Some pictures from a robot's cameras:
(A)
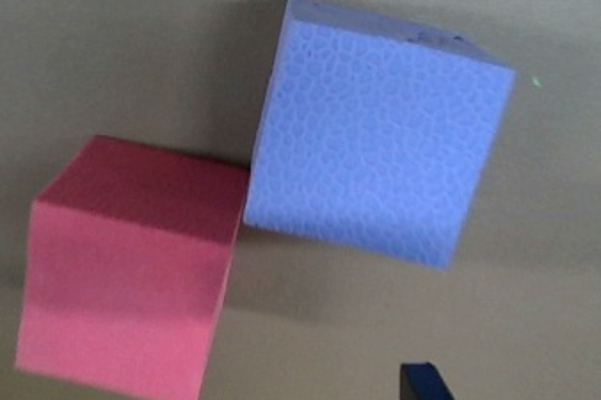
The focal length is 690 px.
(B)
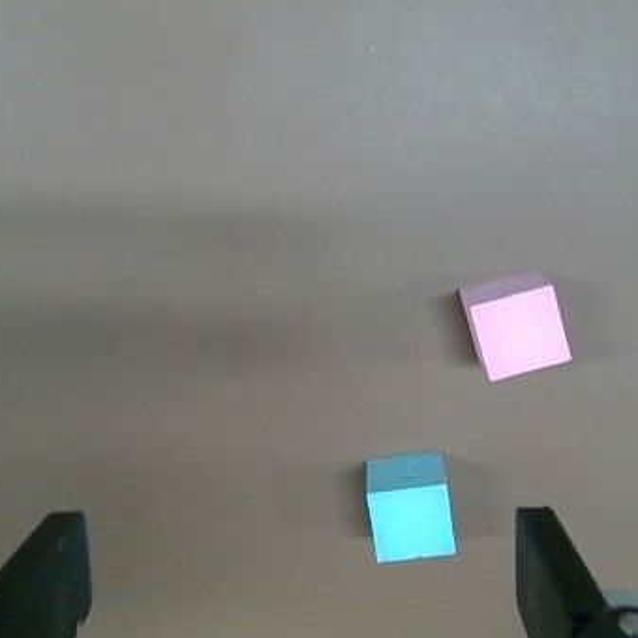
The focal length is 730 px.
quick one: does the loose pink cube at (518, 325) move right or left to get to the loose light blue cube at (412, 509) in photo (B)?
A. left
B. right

A

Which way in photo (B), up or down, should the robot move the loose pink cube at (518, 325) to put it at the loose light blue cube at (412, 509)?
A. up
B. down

B

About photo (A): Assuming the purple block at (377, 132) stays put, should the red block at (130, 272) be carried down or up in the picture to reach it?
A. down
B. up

B

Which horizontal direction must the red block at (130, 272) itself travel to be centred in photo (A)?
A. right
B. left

A

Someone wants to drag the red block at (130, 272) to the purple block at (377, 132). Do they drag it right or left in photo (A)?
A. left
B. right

B

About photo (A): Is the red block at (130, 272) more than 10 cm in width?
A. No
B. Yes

A

